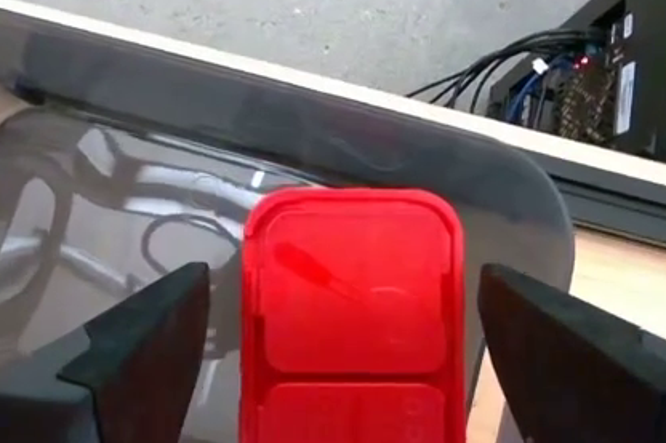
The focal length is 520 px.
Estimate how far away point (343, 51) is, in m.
1.114
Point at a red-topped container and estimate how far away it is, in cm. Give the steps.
Location: (353, 322)
Endpoints: (242, 332), (463, 332)
Apparent span = 463 - 242 = 221 px
Physical span ≈ 4.4 cm
Depth = focal length × physical span / apparent span = 520 × 4.4 / 221 = 10.4 cm
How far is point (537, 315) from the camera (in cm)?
8.3
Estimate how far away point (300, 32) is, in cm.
112.1
